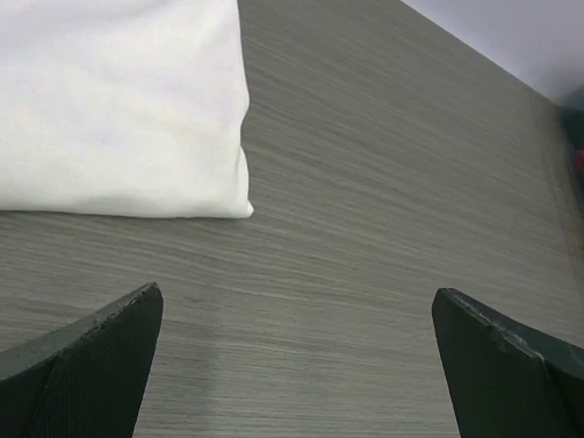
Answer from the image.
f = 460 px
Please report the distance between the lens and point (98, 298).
25.2 cm.
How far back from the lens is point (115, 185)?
25.8 cm.
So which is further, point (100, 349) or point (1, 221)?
Point (1, 221).
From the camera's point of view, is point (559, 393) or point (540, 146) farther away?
Point (540, 146).
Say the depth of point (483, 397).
10.6 cm.
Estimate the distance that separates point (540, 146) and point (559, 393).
67.1 cm.
